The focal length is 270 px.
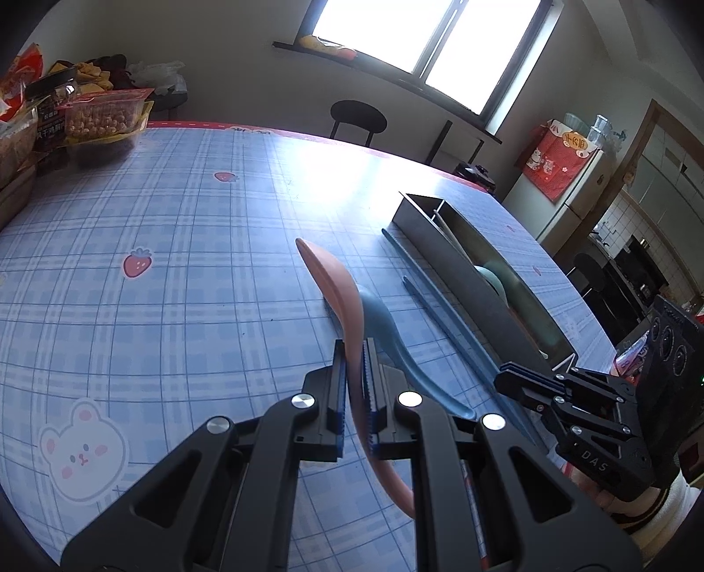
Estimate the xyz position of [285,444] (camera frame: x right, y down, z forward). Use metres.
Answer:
(-0.017, 0.042, 0.060)

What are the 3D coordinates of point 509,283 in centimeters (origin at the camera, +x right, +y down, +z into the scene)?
(19.4, 0.0, 29.5)

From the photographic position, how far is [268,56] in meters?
0.77

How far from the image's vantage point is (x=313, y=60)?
0.85m

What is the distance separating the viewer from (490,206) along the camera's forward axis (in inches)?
25.10

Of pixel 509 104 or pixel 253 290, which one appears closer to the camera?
pixel 253 290

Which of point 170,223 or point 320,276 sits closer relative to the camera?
point 320,276

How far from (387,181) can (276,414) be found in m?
0.43

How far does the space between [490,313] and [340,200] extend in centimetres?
21.6

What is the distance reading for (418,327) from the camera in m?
0.22

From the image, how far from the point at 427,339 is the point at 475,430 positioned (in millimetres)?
152

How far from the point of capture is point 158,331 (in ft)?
0.44

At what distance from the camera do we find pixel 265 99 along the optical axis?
3.011 ft

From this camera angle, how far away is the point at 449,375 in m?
0.20

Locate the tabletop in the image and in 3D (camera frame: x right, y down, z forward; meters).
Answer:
[176,247], at (-0.139, -0.028, 0.182)

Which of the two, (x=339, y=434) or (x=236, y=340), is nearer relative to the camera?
(x=339, y=434)

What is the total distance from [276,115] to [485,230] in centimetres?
100.5

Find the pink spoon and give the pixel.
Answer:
(339, 286)

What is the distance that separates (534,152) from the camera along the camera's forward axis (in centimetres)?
150.2
